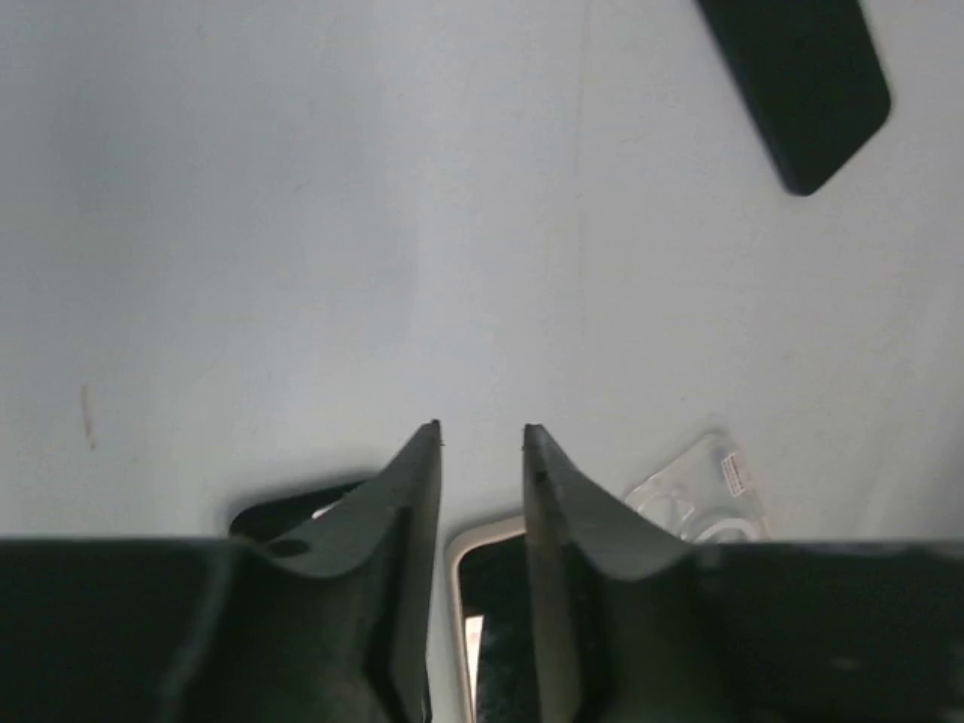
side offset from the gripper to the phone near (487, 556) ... 0.002 m right
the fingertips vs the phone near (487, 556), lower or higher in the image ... higher
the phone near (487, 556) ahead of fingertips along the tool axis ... 0.027 m
